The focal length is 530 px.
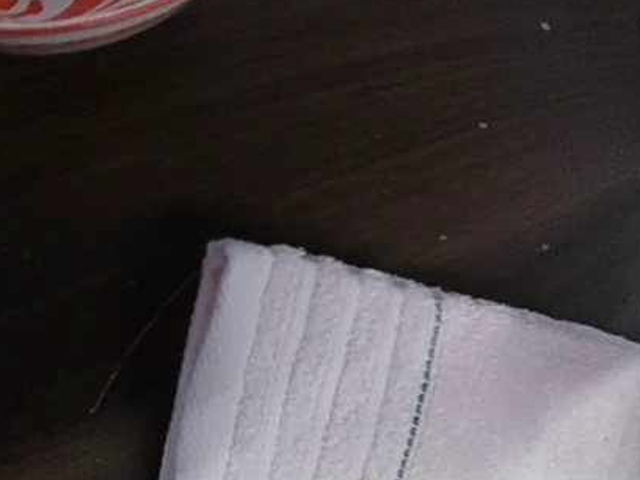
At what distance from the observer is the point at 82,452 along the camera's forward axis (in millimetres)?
135

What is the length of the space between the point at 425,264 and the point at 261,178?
67mm

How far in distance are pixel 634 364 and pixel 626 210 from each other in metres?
0.08

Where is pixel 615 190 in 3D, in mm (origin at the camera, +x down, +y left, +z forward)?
(-25, -150, 238)

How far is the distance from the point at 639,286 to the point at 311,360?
7.55 inches

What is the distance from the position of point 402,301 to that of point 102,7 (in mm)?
125

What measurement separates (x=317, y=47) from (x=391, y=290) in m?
0.09

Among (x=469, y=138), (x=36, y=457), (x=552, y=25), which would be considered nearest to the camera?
(x=36, y=457)

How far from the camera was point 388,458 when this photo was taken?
15.4cm

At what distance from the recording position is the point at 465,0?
0.21 m

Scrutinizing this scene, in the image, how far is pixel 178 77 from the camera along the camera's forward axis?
160mm

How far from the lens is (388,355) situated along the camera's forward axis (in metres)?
0.15

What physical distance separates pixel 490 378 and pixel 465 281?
0.04 meters

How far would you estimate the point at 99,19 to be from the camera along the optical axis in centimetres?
9.9

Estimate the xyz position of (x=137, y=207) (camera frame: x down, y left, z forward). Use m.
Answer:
(-0.009, 0.054, 0.151)

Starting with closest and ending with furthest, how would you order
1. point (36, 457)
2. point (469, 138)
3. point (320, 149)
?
point (36, 457) → point (320, 149) → point (469, 138)

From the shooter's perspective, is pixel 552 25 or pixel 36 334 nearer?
pixel 36 334

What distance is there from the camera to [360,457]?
150 millimetres

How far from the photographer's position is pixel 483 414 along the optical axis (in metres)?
0.17

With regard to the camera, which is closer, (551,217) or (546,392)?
(546,392)

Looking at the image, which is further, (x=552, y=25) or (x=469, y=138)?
(x=552, y=25)

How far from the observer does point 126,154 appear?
0.496ft

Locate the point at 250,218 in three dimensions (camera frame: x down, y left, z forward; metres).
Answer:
(-0.007, 0.022, 0.164)
